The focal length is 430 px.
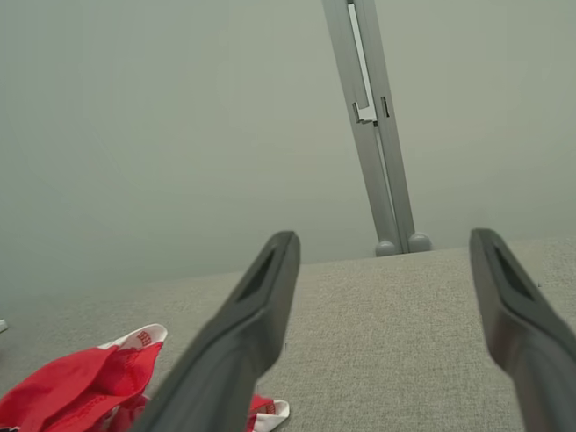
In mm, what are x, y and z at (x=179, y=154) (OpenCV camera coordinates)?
(-177, -105, 768)

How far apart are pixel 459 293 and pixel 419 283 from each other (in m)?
0.044

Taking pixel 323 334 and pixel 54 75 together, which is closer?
pixel 323 334

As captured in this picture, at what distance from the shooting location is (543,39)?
0.508 m

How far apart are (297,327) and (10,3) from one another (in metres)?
0.719

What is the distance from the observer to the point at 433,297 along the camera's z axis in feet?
1.172

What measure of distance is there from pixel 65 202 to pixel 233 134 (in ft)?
1.213

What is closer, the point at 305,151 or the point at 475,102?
the point at 475,102

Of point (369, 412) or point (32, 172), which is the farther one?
point (32, 172)

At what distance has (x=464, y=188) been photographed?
61.7cm

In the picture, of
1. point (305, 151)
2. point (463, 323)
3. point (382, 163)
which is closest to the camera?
point (463, 323)

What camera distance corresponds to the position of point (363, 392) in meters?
0.284

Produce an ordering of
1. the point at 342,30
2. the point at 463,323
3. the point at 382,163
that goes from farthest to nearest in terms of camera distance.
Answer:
the point at 382,163, the point at 342,30, the point at 463,323

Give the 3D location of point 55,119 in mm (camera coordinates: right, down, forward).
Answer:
(-390, -165, 810)

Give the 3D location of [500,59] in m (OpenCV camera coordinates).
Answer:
(0.284, -0.212, 0.535)

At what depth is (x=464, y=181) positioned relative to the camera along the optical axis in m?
0.613

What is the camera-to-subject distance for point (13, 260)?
97.3 centimetres

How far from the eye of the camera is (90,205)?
0.863 m

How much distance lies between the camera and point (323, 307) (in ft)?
1.303

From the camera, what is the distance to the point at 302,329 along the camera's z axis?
37.3 centimetres

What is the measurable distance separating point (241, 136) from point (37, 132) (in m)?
0.377

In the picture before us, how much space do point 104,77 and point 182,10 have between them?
7.16 inches

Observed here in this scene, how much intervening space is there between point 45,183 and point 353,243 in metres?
0.576
